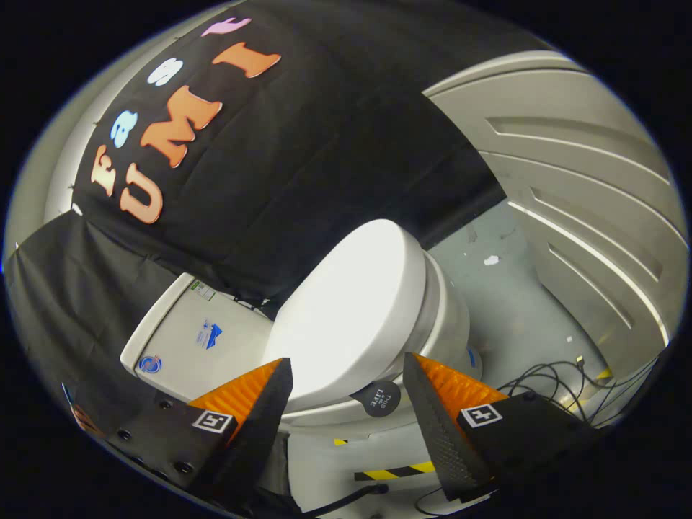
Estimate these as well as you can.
Is the gap between the camera and the black cloth wall at 325,158 smaller than 51 centimeters? No.
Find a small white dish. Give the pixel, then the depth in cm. Not in the image.
Can you see whether the surface at 442,176 or the surface at 258,116 is farther from the camera? The surface at 442,176.
Is it the surface at 254,175 or the cistern that's closer to the camera? The cistern.
Give me the direct distance from the surface at 216,256 to the surface at 463,194. 141.5 centimeters.
